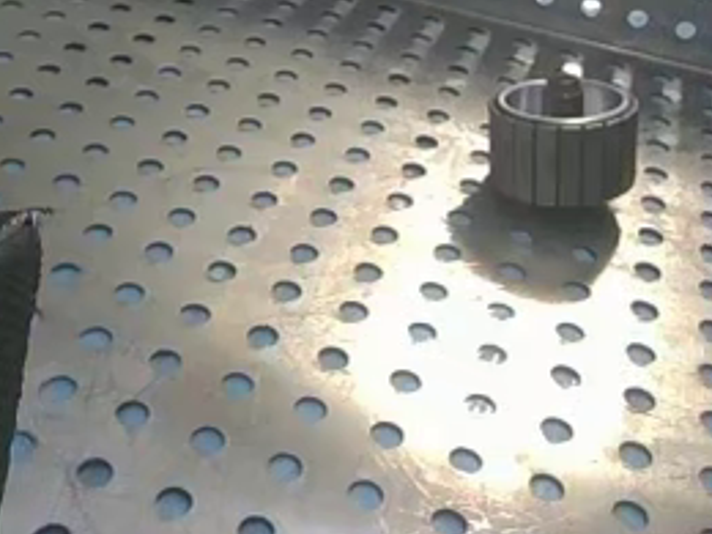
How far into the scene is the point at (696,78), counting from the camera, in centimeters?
I'd say 33.4 cm.
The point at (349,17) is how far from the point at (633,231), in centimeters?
Estimated: 11.8 cm.
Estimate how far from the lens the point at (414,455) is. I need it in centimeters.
The point at (414,455) sits about 20.1 cm away.
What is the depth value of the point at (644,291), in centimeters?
The camera is 24.9 cm from the point at (644,291).
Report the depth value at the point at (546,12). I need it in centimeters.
Estimated at 34.5 cm.
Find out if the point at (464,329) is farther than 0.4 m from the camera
no
